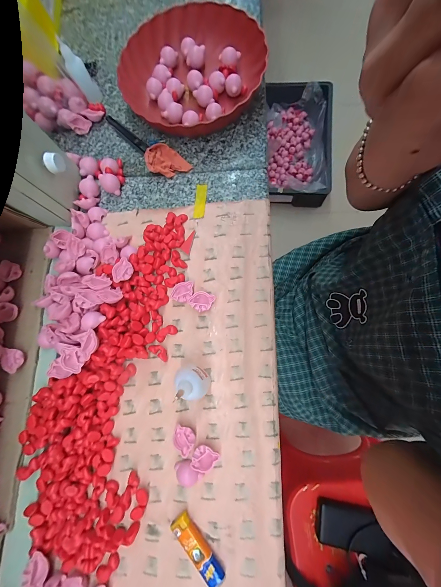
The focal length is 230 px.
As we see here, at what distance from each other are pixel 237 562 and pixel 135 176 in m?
0.57

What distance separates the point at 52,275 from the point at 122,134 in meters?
0.29

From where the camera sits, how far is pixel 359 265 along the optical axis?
26.2cm

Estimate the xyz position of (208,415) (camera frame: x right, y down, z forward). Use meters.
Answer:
(-0.016, 0.163, 0.306)

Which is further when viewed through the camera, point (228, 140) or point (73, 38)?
point (73, 38)

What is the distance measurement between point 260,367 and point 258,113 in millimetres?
429

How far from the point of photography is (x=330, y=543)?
0.46 metres

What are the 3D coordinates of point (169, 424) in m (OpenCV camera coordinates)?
(-0.069, 0.176, 0.309)

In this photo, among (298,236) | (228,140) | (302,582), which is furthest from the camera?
(298,236)

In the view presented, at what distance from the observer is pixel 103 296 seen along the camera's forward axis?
0.32 m

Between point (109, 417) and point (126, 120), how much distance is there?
513 millimetres

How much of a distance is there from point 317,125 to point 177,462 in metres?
1.49

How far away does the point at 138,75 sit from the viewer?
1.406 feet

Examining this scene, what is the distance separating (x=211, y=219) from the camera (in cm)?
36.1

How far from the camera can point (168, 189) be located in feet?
1.26

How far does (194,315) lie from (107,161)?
0.30 m

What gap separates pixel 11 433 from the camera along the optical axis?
320mm

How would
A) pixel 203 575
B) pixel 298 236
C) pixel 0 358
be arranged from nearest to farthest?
pixel 203 575, pixel 0 358, pixel 298 236

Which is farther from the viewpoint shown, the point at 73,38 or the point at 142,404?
the point at 73,38

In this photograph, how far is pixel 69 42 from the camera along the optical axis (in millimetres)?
500

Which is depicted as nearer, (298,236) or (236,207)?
(236,207)

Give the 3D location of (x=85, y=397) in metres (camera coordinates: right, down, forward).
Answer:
(-0.178, 0.137, 0.303)

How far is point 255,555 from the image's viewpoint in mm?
275
